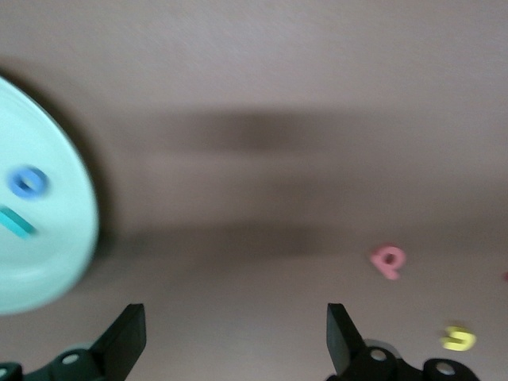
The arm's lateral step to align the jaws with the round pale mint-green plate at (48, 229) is 16 cm to the left.
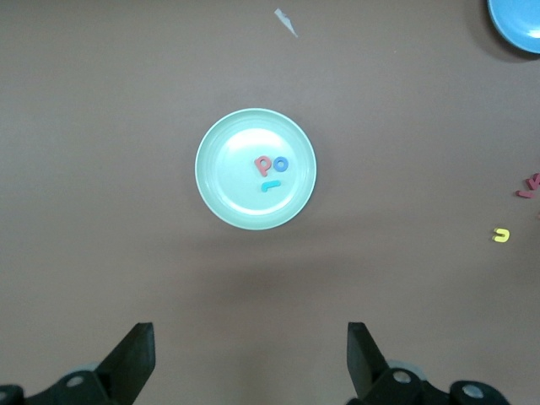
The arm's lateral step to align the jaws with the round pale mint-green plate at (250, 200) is 3 cm to the left.
